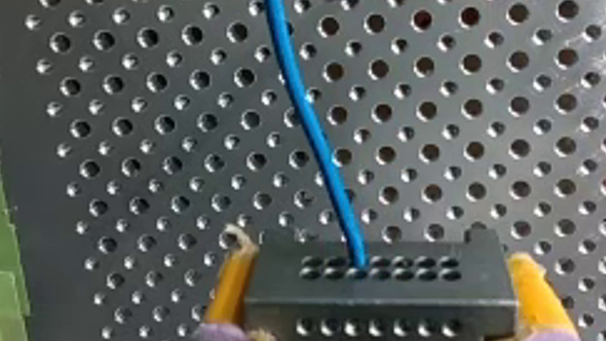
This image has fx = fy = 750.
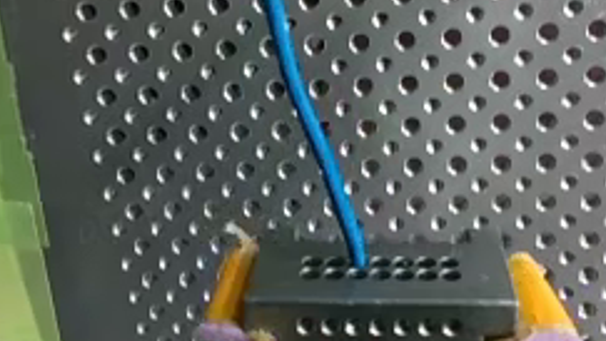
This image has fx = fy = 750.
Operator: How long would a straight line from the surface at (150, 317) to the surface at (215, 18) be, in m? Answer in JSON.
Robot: {"answer_m": 0.168}
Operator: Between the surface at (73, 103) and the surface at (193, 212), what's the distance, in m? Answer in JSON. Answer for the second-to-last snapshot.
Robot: {"answer_m": 0.074}
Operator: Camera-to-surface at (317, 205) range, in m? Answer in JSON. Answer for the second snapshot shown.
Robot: {"answer_m": 0.362}
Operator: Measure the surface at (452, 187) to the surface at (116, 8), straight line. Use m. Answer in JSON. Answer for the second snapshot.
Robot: {"answer_m": 0.171}
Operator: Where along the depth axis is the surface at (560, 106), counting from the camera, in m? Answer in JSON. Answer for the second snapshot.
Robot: {"answer_m": 0.319}
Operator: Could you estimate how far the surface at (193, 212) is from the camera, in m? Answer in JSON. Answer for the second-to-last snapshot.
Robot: {"answer_m": 0.366}
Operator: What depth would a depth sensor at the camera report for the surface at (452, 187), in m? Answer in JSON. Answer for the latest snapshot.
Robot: {"answer_m": 0.344}
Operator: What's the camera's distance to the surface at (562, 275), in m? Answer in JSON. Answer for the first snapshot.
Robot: {"answer_m": 0.347}
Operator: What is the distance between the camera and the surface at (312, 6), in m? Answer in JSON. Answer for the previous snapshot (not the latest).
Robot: {"answer_m": 0.320}
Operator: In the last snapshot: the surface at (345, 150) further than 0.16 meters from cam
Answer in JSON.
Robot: {"answer": true}
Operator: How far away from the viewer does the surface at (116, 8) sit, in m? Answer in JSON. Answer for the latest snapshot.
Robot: {"answer_m": 0.341}
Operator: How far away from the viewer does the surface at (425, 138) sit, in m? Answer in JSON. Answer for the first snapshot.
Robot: {"answer_m": 0.333}
